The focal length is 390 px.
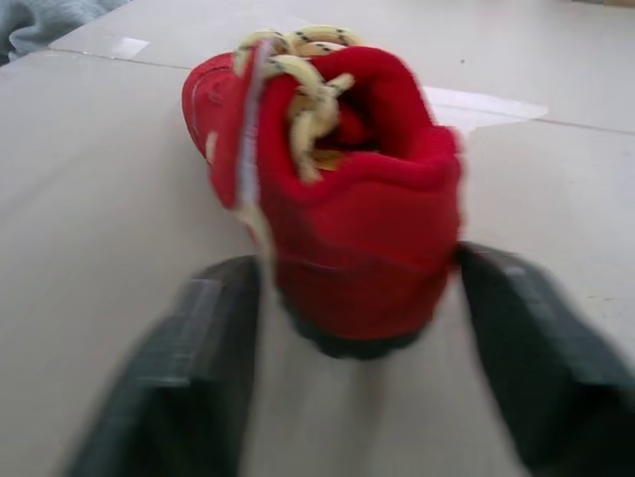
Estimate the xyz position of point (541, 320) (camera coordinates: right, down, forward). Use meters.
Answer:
(0.037, 0.014, 0.065)

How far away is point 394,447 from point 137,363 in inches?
2.56

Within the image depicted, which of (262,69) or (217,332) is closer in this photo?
(217,332)

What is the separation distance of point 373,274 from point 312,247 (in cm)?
1.6

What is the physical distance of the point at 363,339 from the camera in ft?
0.364

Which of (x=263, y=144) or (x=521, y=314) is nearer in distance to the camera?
(x=521, y=314)

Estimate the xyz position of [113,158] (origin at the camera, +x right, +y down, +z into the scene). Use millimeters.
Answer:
(-98, -35, 188)

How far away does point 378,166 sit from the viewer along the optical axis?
0.264 feet

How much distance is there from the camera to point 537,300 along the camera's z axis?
2.70 inches

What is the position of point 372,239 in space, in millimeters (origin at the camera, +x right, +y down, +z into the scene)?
(12, 1, 87)

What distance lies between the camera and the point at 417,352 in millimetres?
110

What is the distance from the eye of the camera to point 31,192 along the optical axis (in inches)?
6.74

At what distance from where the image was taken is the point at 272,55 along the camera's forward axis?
104 millimetres

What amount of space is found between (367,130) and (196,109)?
81mm

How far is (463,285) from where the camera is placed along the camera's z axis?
3.74 inches

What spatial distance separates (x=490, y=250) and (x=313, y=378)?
0.056m

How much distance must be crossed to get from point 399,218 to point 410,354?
1.77 inches

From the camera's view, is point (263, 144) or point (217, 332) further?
point (263, 144)

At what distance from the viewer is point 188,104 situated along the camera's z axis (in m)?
0.170

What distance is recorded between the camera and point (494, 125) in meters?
0.207

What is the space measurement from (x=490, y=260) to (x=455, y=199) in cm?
1.6
